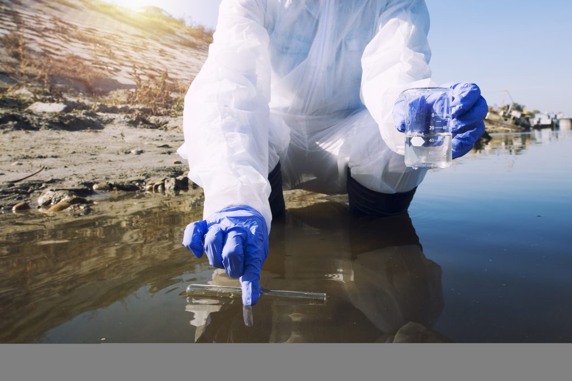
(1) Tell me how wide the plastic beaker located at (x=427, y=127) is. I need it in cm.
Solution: Approximately 5.3 centimeters
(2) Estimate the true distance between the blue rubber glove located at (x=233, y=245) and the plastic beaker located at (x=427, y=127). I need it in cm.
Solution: Approximately 27.1 centimeters
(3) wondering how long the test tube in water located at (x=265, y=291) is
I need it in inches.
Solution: Approximately 6.1 inches
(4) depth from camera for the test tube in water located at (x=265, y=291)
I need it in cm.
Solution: Approximately 56.6 centimeters
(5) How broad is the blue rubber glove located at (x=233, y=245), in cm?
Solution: Approximately 9.3 centimeters
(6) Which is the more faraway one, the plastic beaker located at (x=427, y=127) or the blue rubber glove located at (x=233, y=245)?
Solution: The plastic beaker
